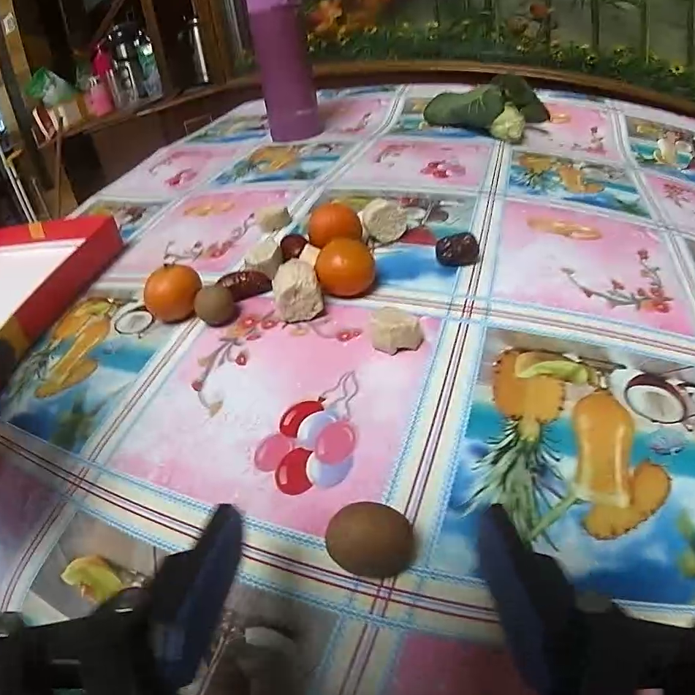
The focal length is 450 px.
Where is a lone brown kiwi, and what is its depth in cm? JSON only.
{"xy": [368, 540], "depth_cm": 12.5}
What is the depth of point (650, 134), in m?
0.389
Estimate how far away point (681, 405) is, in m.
0.165
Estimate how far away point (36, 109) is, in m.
1.280
